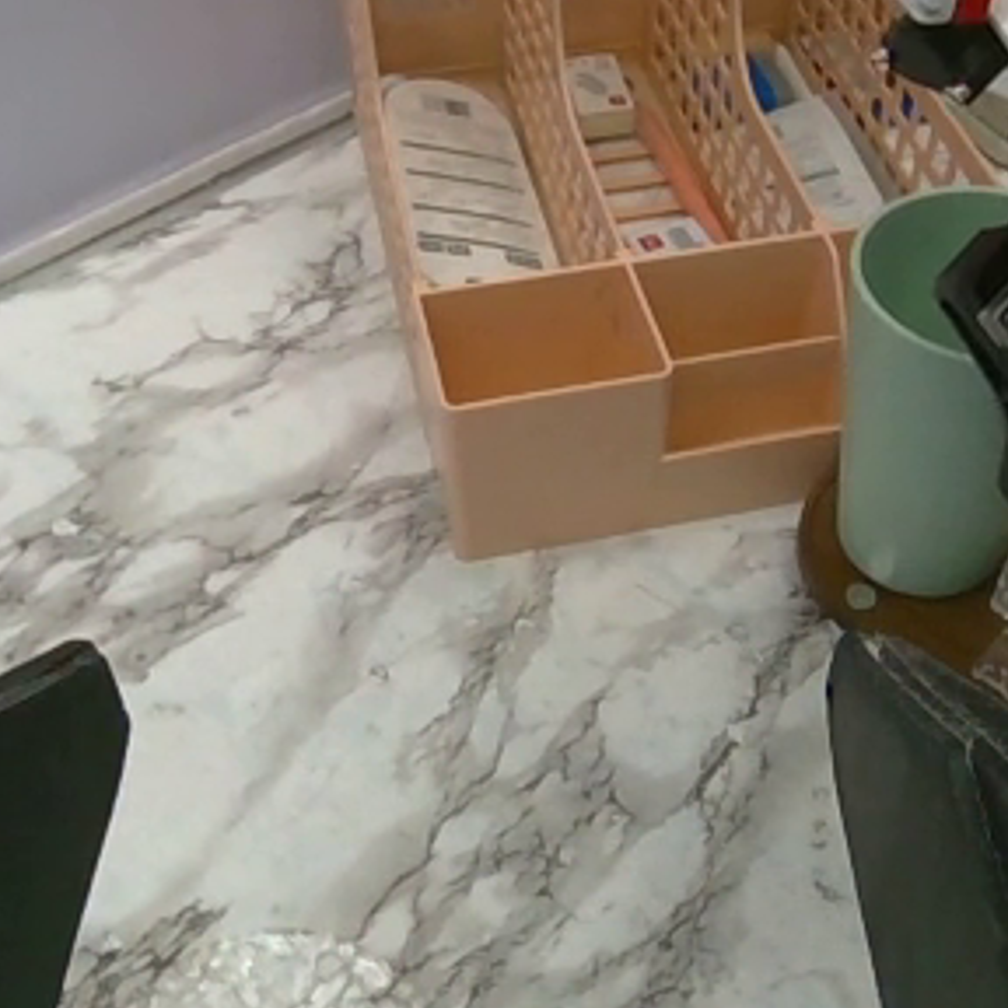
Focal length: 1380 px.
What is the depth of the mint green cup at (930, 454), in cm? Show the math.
True size ≈ 14.1 cm
Edge pixels: (929, 596), (934, 194)
Size in the image = sqrt((934 - 929)^2 + (596 - 194)^2) = 402 px
Depth = focal length * true size / size in the image = 1380 * 14.1 / 402 = 48.4 cm
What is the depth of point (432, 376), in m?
0.48
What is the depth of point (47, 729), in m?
0.13
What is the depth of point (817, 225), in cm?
53.8
